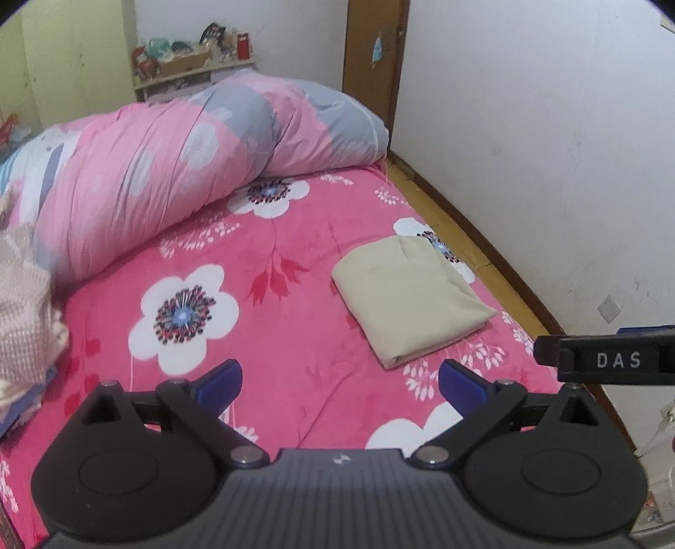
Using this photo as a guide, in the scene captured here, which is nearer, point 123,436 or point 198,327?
point 123,436

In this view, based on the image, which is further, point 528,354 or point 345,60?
point 345,60

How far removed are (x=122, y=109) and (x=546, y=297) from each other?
1.448 meters

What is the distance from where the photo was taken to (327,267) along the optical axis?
647 mm

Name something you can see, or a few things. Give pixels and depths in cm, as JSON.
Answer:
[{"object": "folded beige garment", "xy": [411, 296], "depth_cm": 54.5}, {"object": "pink flowered bedspread", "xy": [261, 338], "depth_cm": 54.1}, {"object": "cluttered shelf", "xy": [194, 63], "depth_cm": 119.6}]

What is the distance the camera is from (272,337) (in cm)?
54.3

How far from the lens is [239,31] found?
3.901 ft

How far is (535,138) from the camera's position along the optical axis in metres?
0.752

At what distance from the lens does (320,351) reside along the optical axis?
0.529 metres

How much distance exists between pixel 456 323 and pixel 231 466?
509 mm

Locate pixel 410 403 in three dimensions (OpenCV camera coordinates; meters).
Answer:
(0.116, 0.159, 0.474)

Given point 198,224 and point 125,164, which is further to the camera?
point 198,224

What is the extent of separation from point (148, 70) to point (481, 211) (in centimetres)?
169.7

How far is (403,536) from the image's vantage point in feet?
0.138

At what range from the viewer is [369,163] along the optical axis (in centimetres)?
85.4

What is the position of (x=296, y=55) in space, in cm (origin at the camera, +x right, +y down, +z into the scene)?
(-22.2, -138.3, 143.5)

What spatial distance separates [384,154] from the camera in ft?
2.746

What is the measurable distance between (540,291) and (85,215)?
132.6 centimetres
